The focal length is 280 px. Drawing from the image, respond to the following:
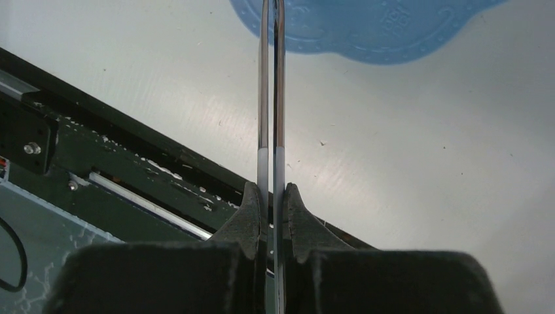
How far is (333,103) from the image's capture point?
0.238m

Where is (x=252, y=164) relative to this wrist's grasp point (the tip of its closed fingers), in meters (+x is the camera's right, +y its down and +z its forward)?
(-0.024, -0.010, 0.122)

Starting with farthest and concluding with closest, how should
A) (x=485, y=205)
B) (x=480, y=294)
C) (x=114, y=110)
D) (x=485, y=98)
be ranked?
(x=114, y=110) > (x=485, y=205) > (x=485, y=98) > (x=480, y=294)

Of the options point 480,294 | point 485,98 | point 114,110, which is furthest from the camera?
point 114,110

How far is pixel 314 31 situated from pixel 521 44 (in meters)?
0.149

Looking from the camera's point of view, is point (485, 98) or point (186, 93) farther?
point (186, 93)

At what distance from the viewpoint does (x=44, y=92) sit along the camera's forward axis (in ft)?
0.930

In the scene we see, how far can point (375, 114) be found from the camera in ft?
0.773

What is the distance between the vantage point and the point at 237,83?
0.804 feet

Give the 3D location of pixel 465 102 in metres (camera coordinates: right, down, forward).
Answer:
(0.147, -0.043, 0.220)

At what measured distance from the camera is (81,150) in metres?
0.295

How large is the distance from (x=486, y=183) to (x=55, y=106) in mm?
416

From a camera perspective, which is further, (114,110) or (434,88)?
(114,110)

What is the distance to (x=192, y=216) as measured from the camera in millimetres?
305

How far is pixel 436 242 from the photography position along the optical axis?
0.270 metres

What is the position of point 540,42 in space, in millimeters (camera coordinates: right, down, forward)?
(185, -81, 198)

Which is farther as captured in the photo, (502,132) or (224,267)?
(502,132)

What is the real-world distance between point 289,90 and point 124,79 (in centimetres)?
15.6

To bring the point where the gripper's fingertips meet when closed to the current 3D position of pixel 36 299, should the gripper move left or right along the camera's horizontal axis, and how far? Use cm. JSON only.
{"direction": "left", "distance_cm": 2.4}

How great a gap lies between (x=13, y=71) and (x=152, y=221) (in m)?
0.204

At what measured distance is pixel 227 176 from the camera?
0.935 feet

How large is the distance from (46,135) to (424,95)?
1.177 ft

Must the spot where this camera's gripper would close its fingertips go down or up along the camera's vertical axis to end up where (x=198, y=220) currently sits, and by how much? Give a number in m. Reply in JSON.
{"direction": "down", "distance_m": 0.052}

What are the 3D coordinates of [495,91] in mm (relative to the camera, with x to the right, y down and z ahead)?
(166, -51, 214)

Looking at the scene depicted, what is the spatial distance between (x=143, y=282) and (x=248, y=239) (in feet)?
0.154

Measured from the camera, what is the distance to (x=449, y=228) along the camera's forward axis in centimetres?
26.3

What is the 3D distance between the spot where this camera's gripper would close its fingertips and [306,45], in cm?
11.8
